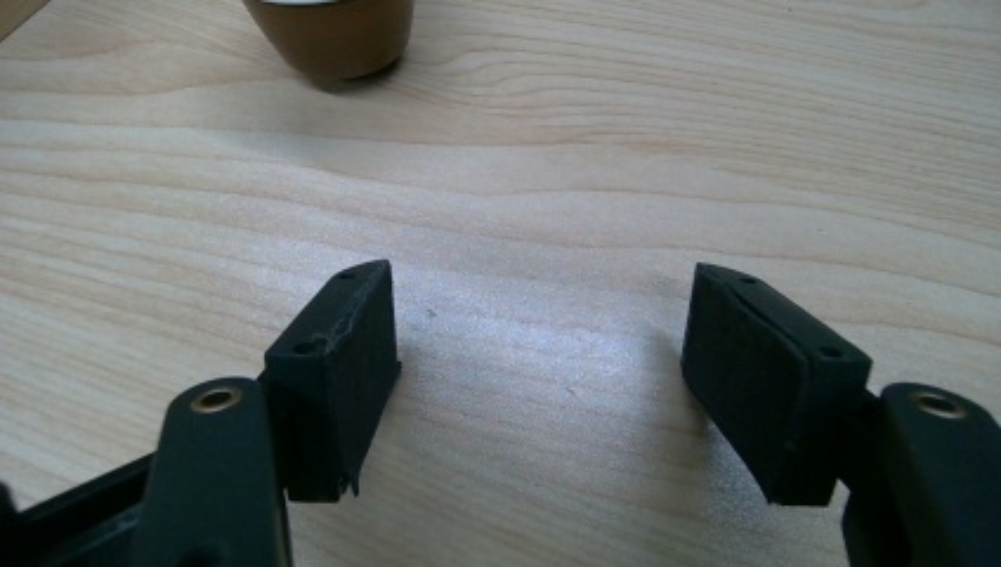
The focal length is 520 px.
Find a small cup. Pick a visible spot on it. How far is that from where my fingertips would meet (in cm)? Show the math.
Where the fingertips would meet: at (540, 313), depth ≈ 11.2 cm
Small cup: at (331, 36), depth ≈ 12.3 cm
Forward = object depth - fingertip depth = 12.3 - 11.2 = 1.1 cm
Right of the fingertips ≈ -4.9 cm
Down from the fingertips ≈ -6.6 cm
Total distance = sqrt(forward^2 + right^2 + down^2) = sqrt(1.1^2 + (-4.9)^2 + (-6.6)^2) = 8.3 cm
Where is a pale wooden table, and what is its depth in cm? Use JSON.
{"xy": [615, 178], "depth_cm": 13.1}
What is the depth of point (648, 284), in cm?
11.6
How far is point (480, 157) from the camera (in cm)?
13.4
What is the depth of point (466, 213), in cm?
12.5
